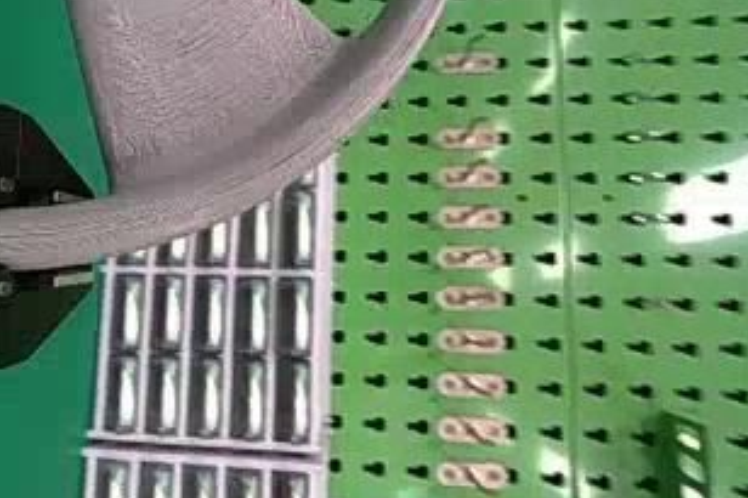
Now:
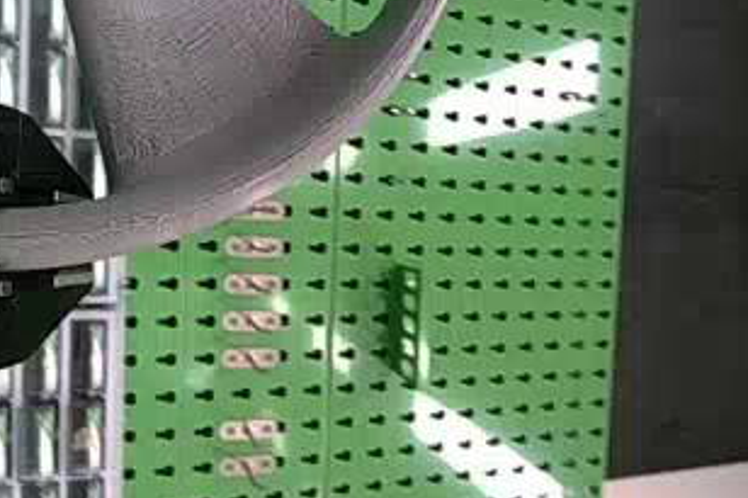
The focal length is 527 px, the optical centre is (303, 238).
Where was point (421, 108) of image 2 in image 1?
[675, 212]
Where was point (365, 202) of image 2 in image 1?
[609, 331]
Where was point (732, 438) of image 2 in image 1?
out of view
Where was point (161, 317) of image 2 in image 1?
[367, 462]
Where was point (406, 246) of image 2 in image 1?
[675, 388]
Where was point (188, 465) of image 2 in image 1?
out of view
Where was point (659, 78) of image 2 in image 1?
out of view
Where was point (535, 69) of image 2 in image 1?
out of view
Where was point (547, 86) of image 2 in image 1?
out of view
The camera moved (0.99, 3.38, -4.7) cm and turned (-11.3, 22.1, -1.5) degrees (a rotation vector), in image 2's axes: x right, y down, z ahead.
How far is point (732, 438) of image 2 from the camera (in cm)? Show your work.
In image 1: out of view, so can't triangulate
Estimated depth ≈ 101.0 cm
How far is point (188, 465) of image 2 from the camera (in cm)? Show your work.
In image 1: out of view, so can't triangulate
Estimated depth ≈ 68.8 cm
